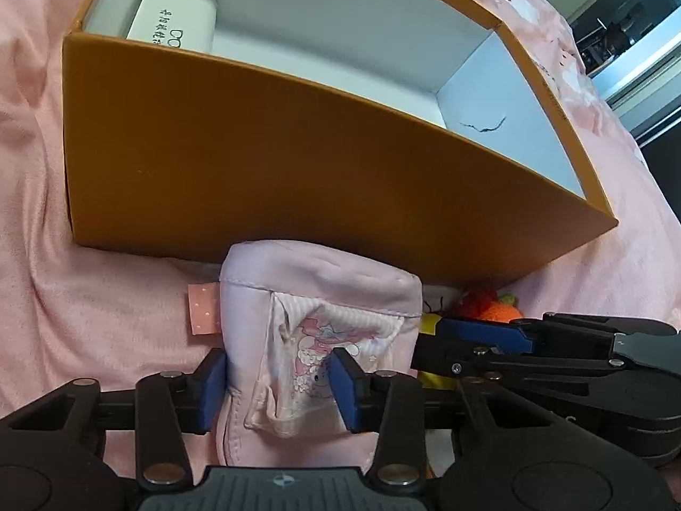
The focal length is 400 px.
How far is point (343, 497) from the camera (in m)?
0.055
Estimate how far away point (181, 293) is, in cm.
17.8
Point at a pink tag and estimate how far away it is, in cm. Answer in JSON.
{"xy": [205, 319], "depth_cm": 17.1}
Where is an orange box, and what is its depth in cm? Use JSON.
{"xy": [359, 107], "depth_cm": 11.1}
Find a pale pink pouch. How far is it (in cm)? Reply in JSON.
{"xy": [294, 302], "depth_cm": 14.5}
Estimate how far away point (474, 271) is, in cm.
24.3
